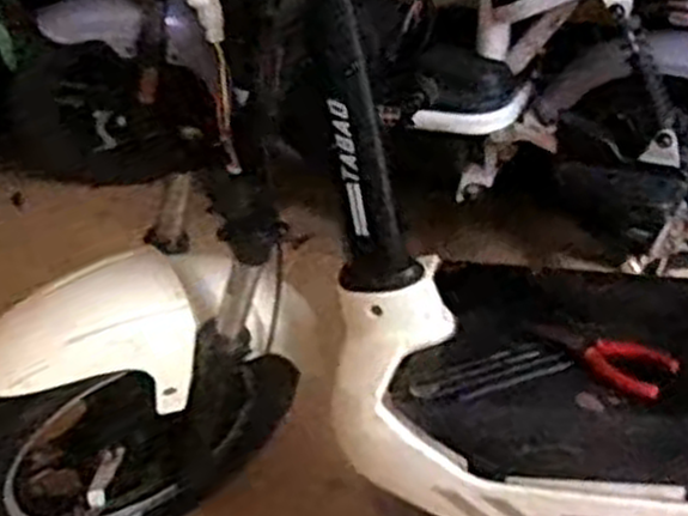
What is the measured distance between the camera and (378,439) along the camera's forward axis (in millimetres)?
874

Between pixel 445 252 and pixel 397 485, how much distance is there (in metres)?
0.720

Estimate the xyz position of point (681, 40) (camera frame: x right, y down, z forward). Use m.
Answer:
(0.481, -0.308, 1.272)

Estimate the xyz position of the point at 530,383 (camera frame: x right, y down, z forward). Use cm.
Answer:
(16.6, 10.9, 82.0)

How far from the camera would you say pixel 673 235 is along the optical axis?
140.4 cm

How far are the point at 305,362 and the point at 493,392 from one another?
1.087 ft

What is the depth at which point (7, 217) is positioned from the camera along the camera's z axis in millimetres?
1862

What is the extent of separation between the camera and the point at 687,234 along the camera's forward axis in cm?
140.1

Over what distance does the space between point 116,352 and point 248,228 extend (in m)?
0.163

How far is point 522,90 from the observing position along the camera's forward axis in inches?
57.82

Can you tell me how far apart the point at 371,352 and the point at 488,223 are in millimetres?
697

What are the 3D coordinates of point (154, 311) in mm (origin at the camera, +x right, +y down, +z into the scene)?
(-164, 46, 900)

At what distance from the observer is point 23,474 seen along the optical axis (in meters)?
1.015

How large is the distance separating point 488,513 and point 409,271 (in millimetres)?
227

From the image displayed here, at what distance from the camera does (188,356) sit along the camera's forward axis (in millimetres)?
924

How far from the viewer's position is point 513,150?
146.9 cm

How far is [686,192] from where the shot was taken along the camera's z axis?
135.8 cm
